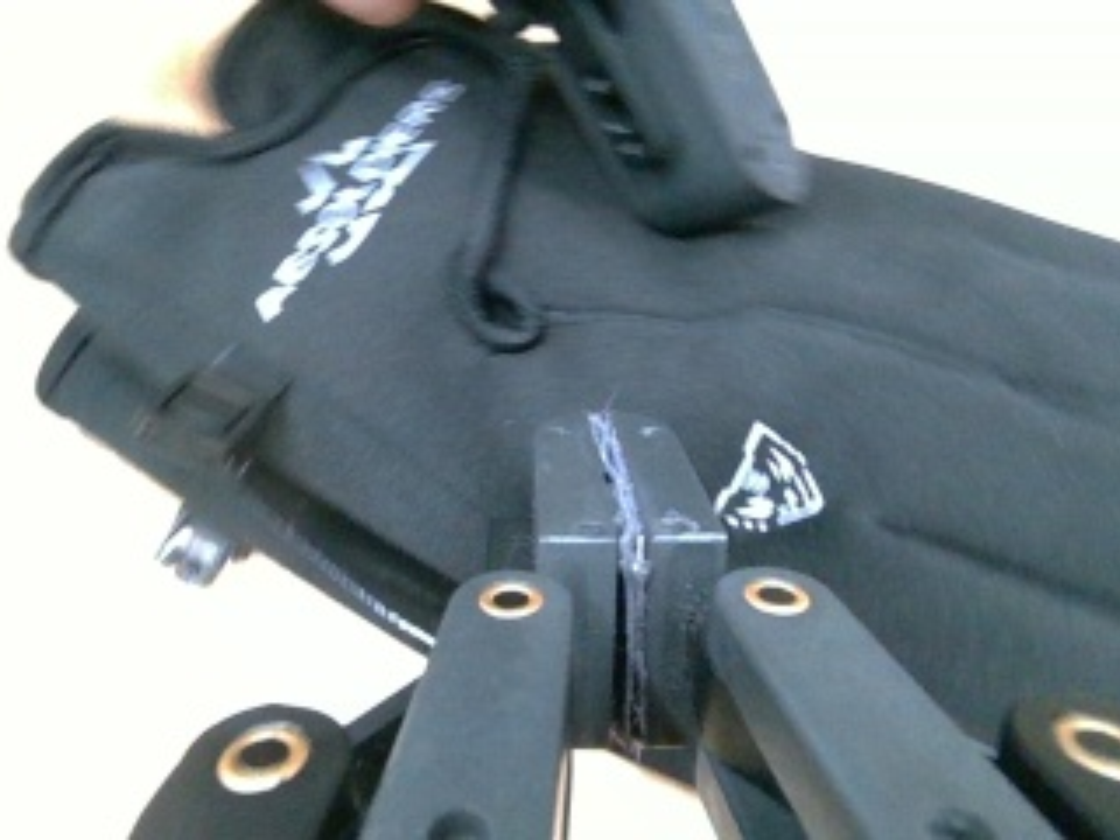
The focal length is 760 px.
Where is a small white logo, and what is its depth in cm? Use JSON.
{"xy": [771, 477], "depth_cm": 14.1}
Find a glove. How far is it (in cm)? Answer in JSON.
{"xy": [985, 421], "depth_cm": 14.8}
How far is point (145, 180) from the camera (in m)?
0.162
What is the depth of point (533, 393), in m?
0.147
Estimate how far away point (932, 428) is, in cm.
14.6
